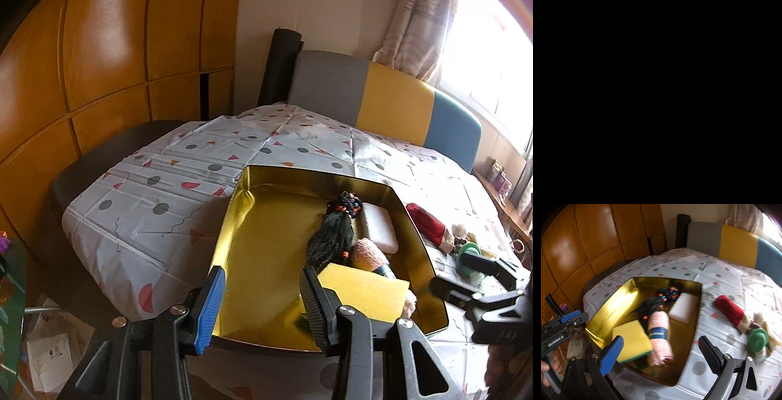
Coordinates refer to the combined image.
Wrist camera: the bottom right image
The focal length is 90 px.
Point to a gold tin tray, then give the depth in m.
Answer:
(613, 309), 0.296 m

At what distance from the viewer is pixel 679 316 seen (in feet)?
0.731

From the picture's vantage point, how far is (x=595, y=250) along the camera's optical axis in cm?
57.8

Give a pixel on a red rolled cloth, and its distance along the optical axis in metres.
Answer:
[729,309], 0.215 metres

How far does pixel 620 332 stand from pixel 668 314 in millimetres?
134

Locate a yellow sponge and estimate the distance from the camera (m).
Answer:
[631,336], 0.171 m

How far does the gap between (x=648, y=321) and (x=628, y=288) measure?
7.87 inches

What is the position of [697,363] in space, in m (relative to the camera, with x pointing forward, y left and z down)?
(0.161, -0.076, 0.115)

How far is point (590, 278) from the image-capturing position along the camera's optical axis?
26.17 inches

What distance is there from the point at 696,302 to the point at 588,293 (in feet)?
2.002

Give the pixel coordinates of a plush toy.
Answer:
[758,318]

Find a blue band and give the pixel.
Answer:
(659,336)

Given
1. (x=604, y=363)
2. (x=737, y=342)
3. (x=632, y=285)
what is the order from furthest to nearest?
(x=632, y=285) → (x=737, y=342) → (x=604, y=363)

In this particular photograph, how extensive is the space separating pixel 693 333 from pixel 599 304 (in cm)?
39.3

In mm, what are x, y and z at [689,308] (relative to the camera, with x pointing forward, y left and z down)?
(235, -76, -2)

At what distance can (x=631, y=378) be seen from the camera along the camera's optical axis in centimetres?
15.5

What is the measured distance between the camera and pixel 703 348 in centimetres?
9.4

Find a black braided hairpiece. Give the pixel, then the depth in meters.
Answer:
(650, 306), 0.237 meters

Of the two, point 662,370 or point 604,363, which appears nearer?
point 604,363

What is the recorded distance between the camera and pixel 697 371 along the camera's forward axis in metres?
0.149

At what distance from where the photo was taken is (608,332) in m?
0.246

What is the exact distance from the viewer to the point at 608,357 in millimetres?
70

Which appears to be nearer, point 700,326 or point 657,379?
point 657,379
